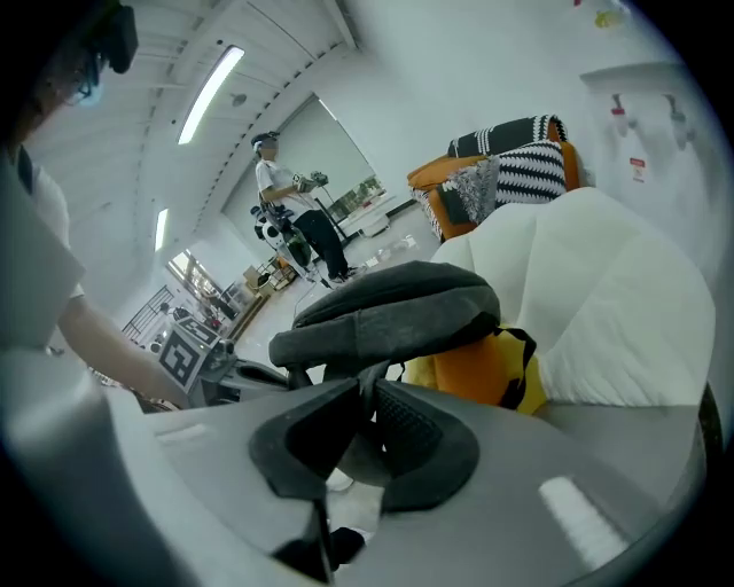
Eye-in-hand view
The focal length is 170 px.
> How far back is the point at x=393, y=231 relative to the point at x=445, y=236, as seen by the camera?
1.66 metres
> How far back is the point at x=395, y=155 relative to the point at x=476, y=171, as seen by the camera?
1.78 metres
> How far back is the point at x=224, y=292 relative to the point at x=329, y=208, as seen by the camera?
0.87 metres
> Find the real distance, not the image one, between the point at x=224, y=292 and the point at x=476, y=171.
5.54 metres
> Say the depth of the point at x=411, y=201.
2.72 metres
> distance from the point at x=395, y=155 to the point at x=445, y=236?
2.47 metres
> Distance between the point at x=329, y=208 and the point at x=393, y=231 please
1.51 metres
